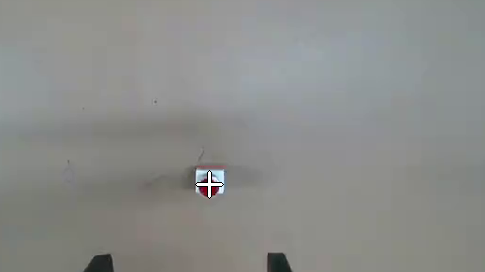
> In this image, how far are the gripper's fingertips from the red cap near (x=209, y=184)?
11.5 inches
